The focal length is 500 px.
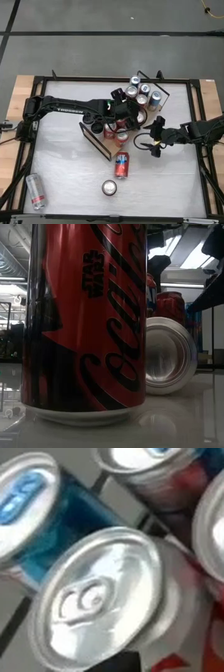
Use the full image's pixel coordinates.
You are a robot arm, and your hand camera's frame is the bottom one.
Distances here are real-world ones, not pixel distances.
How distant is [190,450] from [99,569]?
0.050 meters

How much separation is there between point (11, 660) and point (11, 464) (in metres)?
1.598

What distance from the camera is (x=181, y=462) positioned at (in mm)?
169

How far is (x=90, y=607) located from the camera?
0.168 meters

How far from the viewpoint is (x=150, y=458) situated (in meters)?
0.176

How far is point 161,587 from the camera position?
0.156 metres

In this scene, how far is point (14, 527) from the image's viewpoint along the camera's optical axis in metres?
0.198

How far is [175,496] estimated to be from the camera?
0.177 m

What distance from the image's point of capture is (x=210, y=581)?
6.04 inches

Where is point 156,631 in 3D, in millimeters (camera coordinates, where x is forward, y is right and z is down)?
(153, 14, 21)

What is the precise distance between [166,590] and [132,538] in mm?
25

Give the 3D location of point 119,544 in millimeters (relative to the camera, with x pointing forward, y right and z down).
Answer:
(175, 4, -5)

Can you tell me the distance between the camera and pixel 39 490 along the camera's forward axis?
201 mm

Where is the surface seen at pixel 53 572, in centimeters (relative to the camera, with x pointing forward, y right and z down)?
(18.7, -1.9, 0.5)

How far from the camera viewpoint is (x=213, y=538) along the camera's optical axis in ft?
0.494
